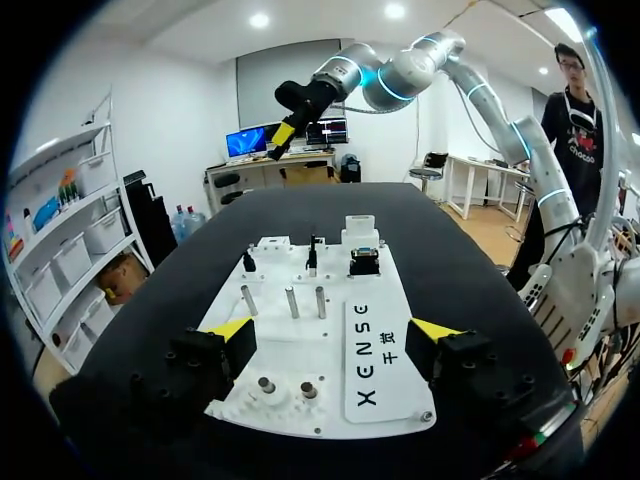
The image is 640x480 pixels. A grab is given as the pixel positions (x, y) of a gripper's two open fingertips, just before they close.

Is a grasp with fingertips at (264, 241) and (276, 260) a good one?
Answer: Yes

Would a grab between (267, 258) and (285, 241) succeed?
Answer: Yes

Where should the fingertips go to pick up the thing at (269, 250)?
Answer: [[256, 246], [299, 248]]

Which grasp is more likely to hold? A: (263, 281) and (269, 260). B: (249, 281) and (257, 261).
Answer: B

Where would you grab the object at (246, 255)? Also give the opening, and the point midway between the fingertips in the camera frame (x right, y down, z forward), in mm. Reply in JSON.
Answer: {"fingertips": [[237, 279], [264, 263]], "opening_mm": 50, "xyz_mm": [-114, 38, 289]}

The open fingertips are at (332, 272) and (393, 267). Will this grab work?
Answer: Yes

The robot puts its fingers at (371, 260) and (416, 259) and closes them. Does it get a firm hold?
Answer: No

